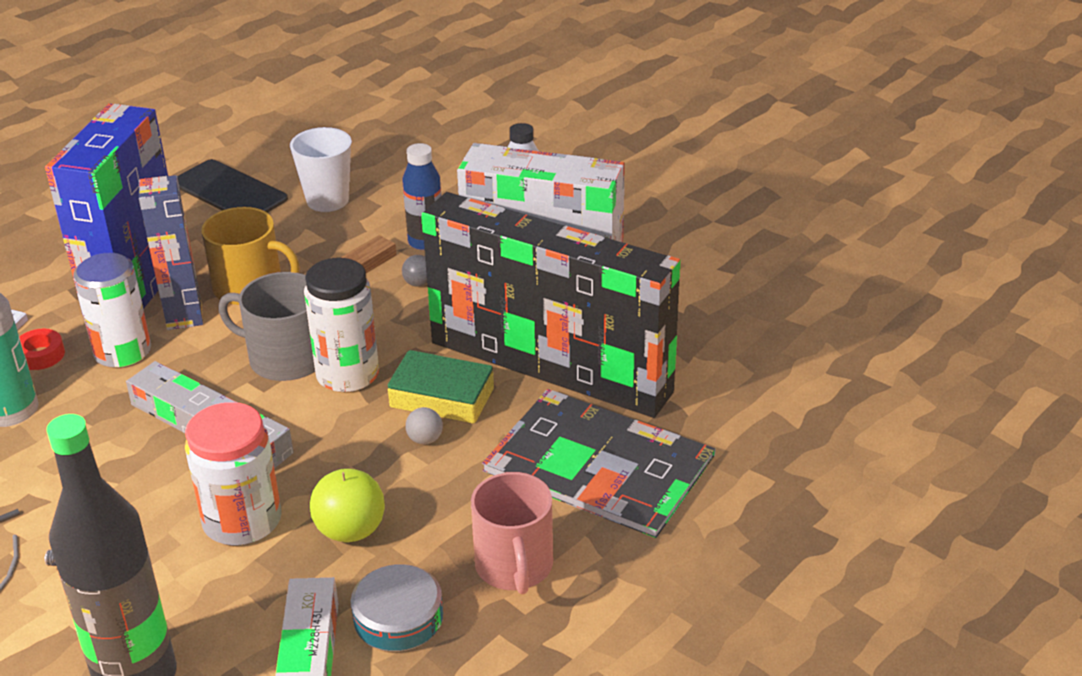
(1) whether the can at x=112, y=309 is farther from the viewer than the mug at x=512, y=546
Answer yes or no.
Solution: yes
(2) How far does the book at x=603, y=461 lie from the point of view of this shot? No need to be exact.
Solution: around 1.6 m
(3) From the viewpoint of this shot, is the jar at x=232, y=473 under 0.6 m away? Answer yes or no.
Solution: no
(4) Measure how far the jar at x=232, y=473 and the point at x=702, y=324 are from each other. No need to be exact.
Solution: around 0.6 m
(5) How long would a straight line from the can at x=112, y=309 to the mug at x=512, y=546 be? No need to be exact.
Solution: around 0.6 m
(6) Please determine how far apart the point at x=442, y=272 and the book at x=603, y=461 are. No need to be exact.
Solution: around 0.3 m
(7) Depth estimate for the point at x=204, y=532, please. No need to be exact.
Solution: around 1.5 m
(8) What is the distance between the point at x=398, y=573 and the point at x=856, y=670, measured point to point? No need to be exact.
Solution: around 0.4 m
